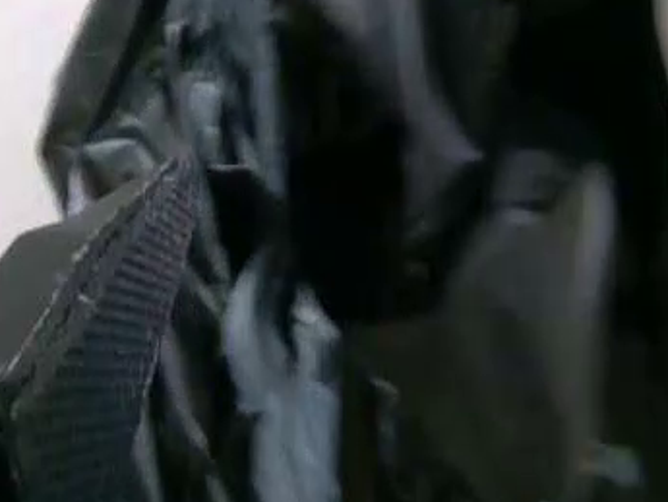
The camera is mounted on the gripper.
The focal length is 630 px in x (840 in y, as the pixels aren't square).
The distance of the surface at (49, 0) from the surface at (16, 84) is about 6 centimetres.
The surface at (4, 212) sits 48 centimetres from the camera.
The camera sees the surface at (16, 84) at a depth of 44 centimetres.
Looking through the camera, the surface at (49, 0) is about 41 centimetres away.
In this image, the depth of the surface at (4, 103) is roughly 45 centimetres.
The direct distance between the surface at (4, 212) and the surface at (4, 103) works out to 7 centimetres.
